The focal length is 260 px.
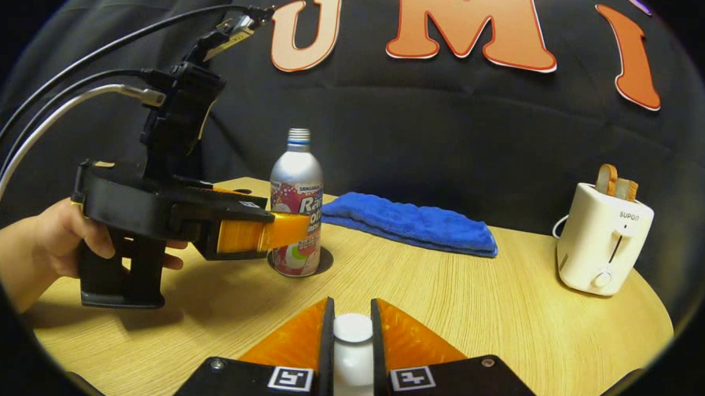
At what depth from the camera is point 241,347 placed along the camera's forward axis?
178 millimetres

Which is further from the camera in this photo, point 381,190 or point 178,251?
point 381,190

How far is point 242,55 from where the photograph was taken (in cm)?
73.5

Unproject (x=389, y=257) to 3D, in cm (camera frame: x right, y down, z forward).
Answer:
(6.0, 10.9, 39.3)

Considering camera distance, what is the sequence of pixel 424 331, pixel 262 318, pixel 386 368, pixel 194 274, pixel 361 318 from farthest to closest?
pixel 194 274 > pixel 262 318 > pixel 361 318 > pixel 424 331 > pixel 386 368

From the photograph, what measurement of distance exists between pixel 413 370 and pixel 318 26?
2.694 ft

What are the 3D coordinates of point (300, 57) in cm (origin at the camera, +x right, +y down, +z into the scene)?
(-15.4, -47.3, 62.9)

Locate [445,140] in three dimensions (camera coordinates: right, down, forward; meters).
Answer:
(0.205, -0.143, 0.513)

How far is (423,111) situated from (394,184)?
209mm

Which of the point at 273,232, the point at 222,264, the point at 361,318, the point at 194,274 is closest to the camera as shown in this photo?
the point at 361,318

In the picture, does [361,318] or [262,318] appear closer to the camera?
[361,318]

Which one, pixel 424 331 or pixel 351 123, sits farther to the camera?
pixel 351 123

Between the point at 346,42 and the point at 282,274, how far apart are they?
0.630 meters

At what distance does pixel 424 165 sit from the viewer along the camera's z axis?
0.556m

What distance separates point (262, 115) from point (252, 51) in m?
0.300

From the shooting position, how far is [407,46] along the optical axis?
1.552 ft

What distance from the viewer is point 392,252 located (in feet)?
1.343

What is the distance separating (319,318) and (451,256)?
33.4 centimetres

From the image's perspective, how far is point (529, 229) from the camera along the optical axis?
48.1 cm

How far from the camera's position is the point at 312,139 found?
0.681 metres

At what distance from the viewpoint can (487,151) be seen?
47.0 cm

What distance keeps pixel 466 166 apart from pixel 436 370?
51.4 centimetres

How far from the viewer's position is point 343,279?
1.056 ft
